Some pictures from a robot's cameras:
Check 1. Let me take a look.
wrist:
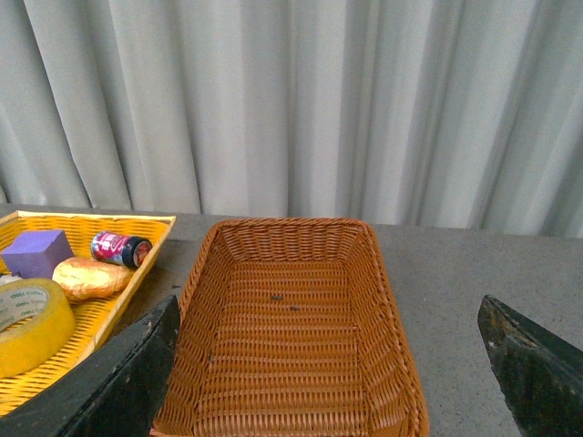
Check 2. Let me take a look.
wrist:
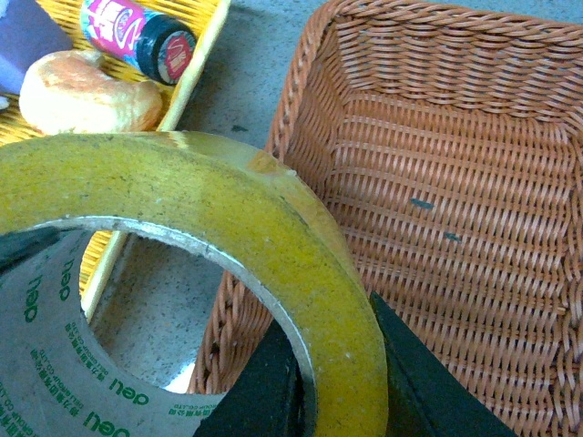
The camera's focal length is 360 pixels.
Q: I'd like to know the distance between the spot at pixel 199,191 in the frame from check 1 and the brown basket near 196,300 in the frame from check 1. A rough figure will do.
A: 13 inches
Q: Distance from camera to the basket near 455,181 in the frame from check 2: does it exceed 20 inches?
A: no
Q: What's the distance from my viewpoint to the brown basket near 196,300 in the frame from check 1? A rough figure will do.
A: 17 inches
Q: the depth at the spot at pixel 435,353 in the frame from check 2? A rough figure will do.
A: 9 inches
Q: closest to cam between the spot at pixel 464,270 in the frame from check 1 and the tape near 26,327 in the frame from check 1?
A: the tape near 26,327 in the frame from check 1
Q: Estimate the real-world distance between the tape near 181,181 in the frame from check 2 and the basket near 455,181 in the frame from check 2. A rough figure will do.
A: 9 inches
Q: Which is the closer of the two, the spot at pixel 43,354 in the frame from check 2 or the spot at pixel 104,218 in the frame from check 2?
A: the spot at pixel 104,218 in the frame from check 2
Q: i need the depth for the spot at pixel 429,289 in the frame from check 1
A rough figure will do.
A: 21 inches
